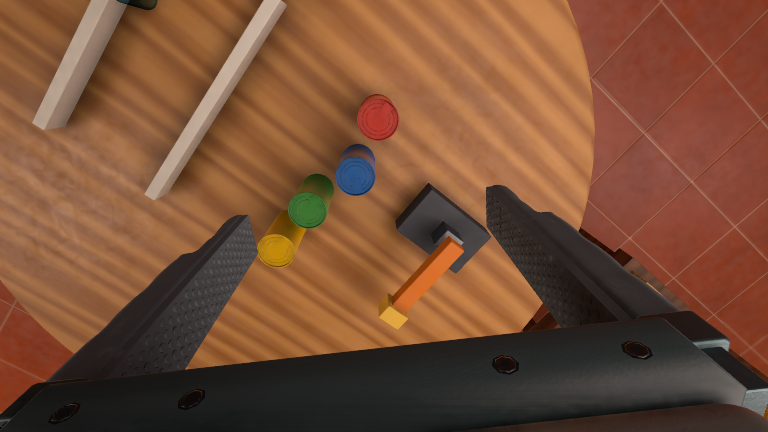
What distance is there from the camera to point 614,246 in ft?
5.375

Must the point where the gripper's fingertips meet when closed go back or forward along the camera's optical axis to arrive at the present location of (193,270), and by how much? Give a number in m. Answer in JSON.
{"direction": "back", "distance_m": 0.061}

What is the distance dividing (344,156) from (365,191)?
7.1 cm

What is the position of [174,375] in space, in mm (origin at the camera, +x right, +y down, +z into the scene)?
(-43, 32, 76)

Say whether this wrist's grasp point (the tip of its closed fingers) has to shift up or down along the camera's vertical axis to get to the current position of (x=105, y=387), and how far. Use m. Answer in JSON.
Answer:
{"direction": "down", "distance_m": 0.032}

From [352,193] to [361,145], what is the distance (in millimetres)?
121

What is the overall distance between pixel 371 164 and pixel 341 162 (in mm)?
47

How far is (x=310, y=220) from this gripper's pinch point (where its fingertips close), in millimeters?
412

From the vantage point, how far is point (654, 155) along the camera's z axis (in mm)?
1500

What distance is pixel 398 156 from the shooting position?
690 millimetres

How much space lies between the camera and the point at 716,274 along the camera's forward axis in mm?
1703

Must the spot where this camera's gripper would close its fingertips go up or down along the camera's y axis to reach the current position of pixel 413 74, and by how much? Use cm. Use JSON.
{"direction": "up", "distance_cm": 24.4}

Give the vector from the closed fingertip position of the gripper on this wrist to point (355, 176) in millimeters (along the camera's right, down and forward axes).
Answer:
(-36, -64, 374)

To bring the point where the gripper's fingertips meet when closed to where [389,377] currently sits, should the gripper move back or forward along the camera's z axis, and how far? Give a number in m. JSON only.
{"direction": "back", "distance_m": 0.139}

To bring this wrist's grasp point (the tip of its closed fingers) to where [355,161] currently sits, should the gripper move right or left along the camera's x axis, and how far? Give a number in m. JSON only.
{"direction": "left", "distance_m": 0.035}

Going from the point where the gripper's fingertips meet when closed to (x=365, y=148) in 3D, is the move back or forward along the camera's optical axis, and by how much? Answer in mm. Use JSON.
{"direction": "forward", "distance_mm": 451}

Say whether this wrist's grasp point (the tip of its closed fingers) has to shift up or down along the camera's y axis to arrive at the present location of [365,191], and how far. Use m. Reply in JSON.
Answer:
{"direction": "up", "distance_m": 0.041}

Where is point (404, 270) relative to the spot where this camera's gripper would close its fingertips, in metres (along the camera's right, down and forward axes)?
(0.050, 0.110, 0.565)

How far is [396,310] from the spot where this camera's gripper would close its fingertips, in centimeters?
47.4

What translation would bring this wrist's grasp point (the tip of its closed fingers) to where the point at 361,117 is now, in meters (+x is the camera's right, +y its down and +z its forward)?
(-0.025, -0.147, 0.343)
